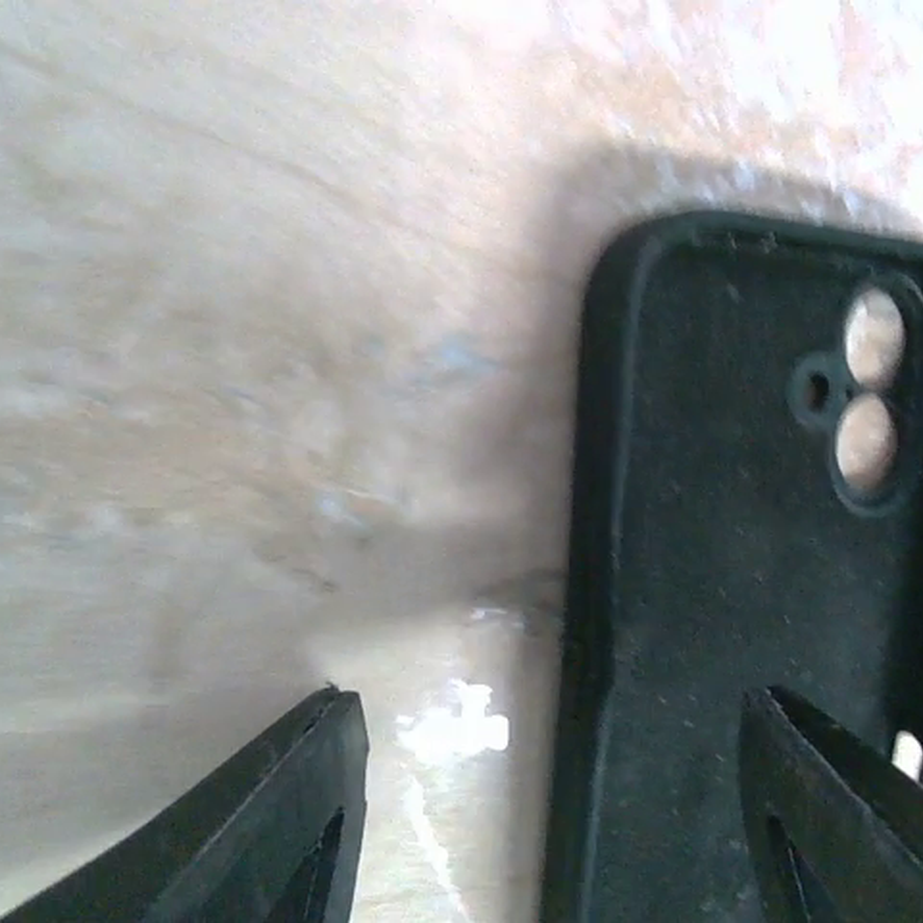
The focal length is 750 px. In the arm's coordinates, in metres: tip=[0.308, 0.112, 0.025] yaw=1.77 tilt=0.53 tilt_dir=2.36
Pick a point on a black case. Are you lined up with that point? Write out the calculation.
Black case: pixel (750, 579)
Where the gripper would land: (504, 681)
Gap right in the picture: about 0.042 m
Gap up in the picture: about 0.010 m
Picture right, in the arm's axes = (cos(yaw), sin(yaw)) = (cos(1.77), sin(1.77)) = (-0.198, 0.980)
Picture up, in the arm's axes = (-sin(yaw), cos(yaw)) = (-0.980, -0.198)
Move = gap right * picture right + gap up * picture up = 0.042 * (-0.198, 0.980) + 0.010 * (-0.980, -0.198) = (-0.018, 0.039) m
New position = tip + move = (0.308, 0.112) + (-0.018, 0.039) = (0.290, 0.151) m
Distance to move = sqrt((-0.018)^2 + 0.039^2) = 0.043 m
Lined up (within 0.02 m)? 0.043 >= 0.02, so no
